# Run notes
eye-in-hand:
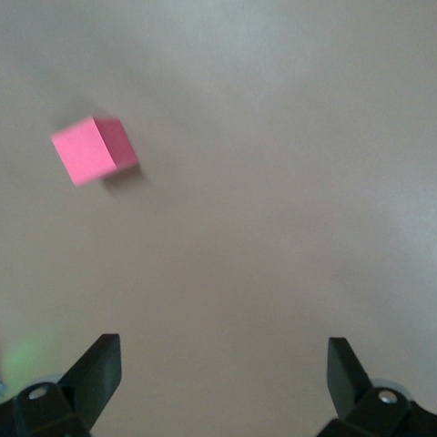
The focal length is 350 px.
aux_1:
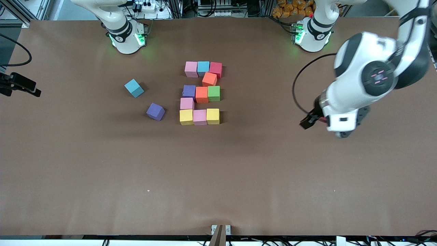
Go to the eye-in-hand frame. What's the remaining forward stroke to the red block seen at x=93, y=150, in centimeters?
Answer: 25.1 centimetres
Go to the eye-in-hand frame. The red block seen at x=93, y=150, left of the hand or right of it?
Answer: left
